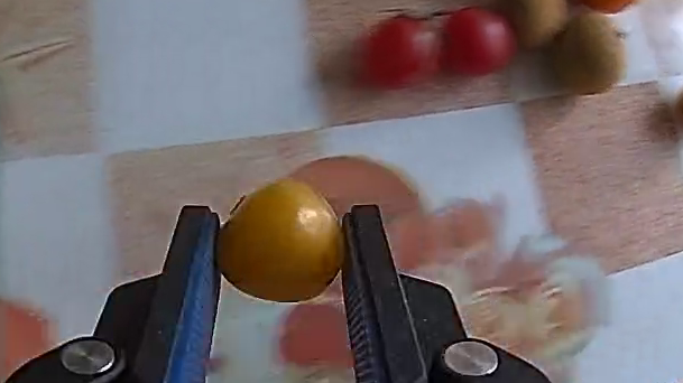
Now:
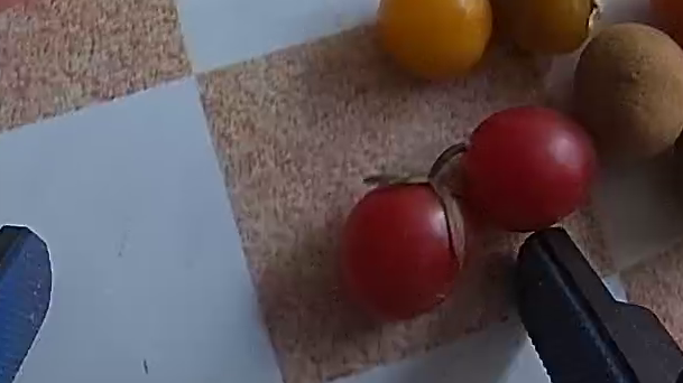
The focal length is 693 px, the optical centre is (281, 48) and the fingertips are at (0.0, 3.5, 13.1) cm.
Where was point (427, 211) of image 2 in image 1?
[415, 32]
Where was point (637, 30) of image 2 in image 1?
out of view
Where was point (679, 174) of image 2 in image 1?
[554, 56]
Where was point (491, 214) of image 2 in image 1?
[448, 60]
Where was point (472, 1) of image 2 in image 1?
out of view
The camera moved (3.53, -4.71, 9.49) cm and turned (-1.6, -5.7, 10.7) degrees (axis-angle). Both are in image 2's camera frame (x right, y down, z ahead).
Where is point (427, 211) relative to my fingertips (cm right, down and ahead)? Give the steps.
Same point in image 1: (415, 32)
Lens distortion: small
Without the rotation = (415, 32) rotated by (1.6, 5.7, -10.7) degrees = (481, -20)
Disparity in y = -20 − 211 = -231 px
Pixels from centre = -20 − 48 = -68 px
Depth = (focal length × move down − pixels from centre × move ahead) ÷ disparity = (693 × (-4.71) − (-68) × 9.49) ÷ (-231) = (-3264.03 − (-645.32)) ÷ (-231) = -2618.71 ÷ (-231) = 11.3 cm
Right of the camera ≈ 2.5 cm
Down from the camera ≈ 2.8 cm
From the fingertips = (right, down, depth) − fingertips = (2.5, 2.8, 11.3) − (0.0, 3.5, 13.1) = (2.5, -0.7, -1.8) cm
Would the fingertips close on that exact spot? maybe
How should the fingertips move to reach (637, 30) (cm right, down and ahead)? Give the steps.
Same point in image 1: out of view, so can't triangulate
Depth by eye ≈ 11.2 cm
Right of the camera ≈ 6.4 cm
Down from the camera ≈ -0.3 cm
From the fingertips = (right, down, depth) − fingertips = (6.4, -0.3, 11.2) − (0.0, 3.5, 13.1) = (6.4, -3.8, -1.9) cm
Would the fingertips close on that exact spot? no
